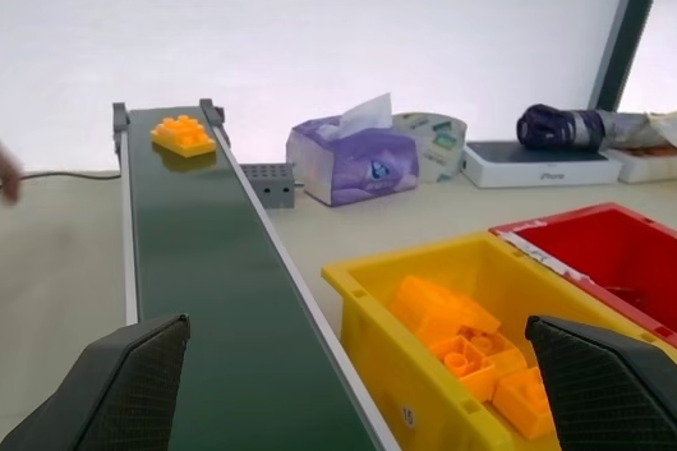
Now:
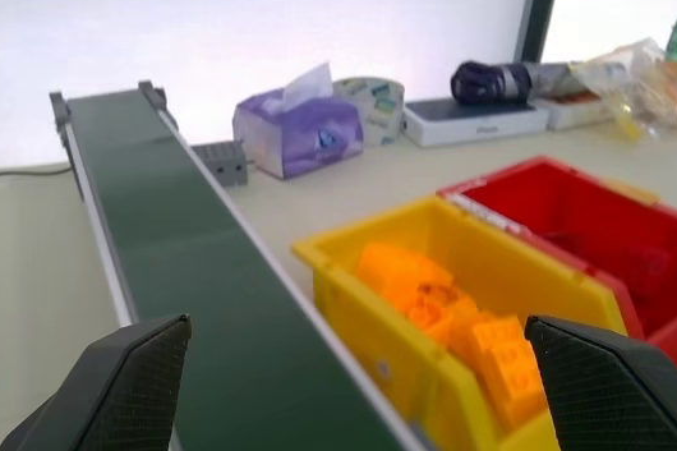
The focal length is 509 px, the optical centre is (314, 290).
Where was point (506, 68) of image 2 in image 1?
[578, 114]
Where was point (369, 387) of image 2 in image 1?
[385, 434]
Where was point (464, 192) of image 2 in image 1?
[520, 231]
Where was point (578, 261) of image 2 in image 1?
[647, 319]
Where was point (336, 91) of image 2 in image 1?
[395, 123]
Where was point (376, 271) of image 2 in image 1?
[413, 306]
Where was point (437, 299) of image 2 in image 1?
[479, 346]
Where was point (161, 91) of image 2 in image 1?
[220, 110]
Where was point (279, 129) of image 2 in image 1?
[331, 155]
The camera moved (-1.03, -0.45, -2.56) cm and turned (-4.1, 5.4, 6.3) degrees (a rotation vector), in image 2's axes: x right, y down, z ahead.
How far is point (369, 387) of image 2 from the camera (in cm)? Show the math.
Same point in image 1: (385, 434)
Lens distortion: small
Corrected for the turn = (385, 434) rotated by (4.1, -5.4, -6.3) degrees = (349, 388)
Parallax in x = 349 − 369 = -20 px
Pixels from centre = 349 − 314 = 35 px
Depth = (focal length × move right − pixels from centre × move ahead) / parallax = (509 × (-1.03) − 35 × (-2.56)) / (-20) = (-524.27 − (-89.6)) / (-20) = -434.67 / (-20) = 21.7 cm
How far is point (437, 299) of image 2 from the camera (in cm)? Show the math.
Same point in image 1: (479, 346)
Lens distortion: small
Corrected for the turn = (479, 346) rotated by (4.1, -5.4, -6.3) degrees = (430, 293)
Parallax in x = 430 − 437 = -7 px, too small to triangulate
Depth by eye ≈ 35.2 cm
